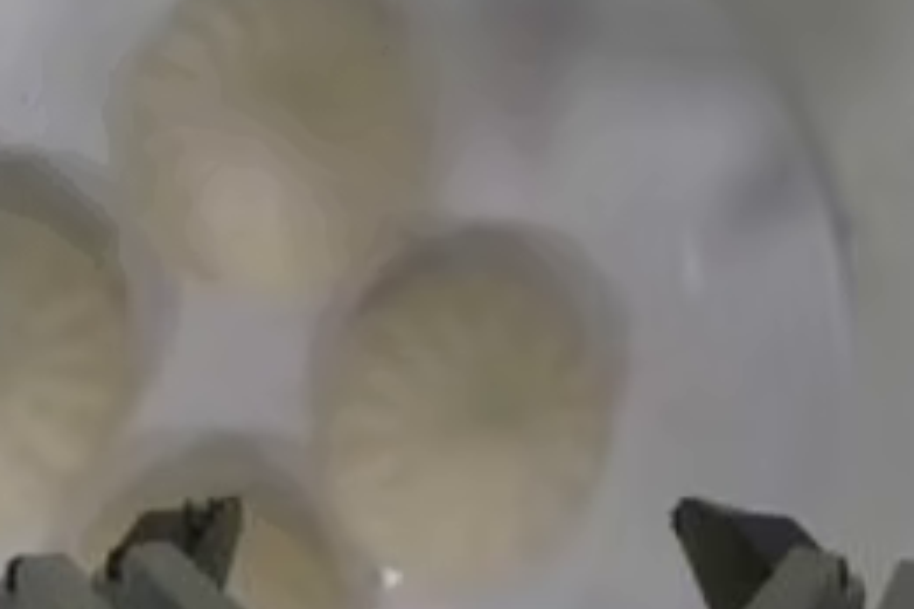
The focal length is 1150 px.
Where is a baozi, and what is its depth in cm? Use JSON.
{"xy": [274, 110], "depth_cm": 29.6}
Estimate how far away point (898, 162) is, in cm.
33.2
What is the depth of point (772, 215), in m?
0.316
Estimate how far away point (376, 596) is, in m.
0.304
